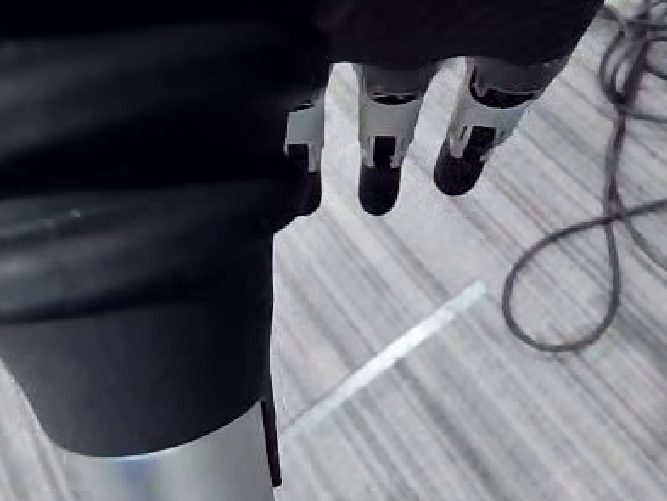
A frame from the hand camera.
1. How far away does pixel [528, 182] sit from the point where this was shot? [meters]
0.574
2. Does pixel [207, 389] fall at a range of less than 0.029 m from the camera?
no
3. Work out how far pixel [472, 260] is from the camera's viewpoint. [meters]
0.562
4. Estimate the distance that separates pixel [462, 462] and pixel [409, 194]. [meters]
0.303
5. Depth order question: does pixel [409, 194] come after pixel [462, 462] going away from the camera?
yes
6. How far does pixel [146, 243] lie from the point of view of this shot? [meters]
0.047
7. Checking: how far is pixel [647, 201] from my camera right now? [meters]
0.525
